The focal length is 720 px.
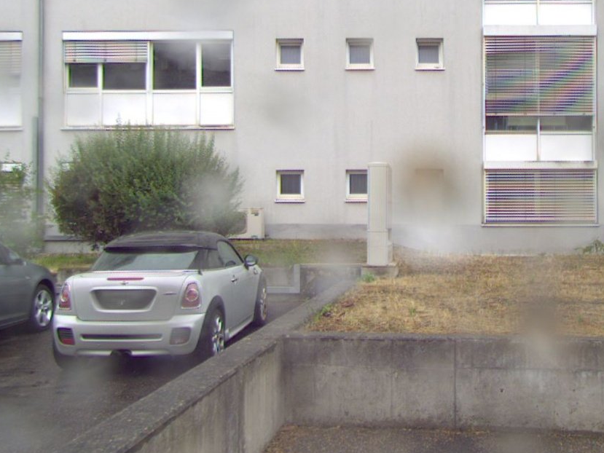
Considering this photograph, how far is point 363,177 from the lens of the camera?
10987 millimetres

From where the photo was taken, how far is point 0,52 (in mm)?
17904

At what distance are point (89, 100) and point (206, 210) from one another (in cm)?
655

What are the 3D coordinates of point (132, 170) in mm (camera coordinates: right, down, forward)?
(-2923, -952, 12708)

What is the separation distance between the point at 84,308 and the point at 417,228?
10990 millimetres

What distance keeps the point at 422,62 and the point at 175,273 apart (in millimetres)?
11670

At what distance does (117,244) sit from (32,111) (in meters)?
11.9

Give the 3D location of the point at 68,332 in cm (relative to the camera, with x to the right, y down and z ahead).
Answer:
(-225, 99, 718)

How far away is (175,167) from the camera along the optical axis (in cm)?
1264

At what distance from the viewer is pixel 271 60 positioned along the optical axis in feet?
57.3

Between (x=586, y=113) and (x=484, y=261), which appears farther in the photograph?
(x=586, y=113)

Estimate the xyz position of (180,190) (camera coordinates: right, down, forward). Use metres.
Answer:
(-2.09, -0.60, 12.61)

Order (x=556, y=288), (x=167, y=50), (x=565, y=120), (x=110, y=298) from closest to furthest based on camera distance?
(x=110, y=298) → (x=556, y=288) → (x=565, y=120) → (x=167, y=50)

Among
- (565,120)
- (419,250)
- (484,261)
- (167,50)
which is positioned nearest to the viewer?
(484,261)

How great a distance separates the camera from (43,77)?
17783mm

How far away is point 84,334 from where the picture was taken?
23.3 feet

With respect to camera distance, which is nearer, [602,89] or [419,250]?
[419,250]

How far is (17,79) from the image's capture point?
17.8 metres

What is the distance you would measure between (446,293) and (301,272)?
4039 millimetres

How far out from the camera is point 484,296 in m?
7.68

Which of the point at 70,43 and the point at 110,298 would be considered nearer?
the point at 110,298

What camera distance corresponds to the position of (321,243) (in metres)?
14.7

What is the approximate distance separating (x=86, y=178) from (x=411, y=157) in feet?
25.4
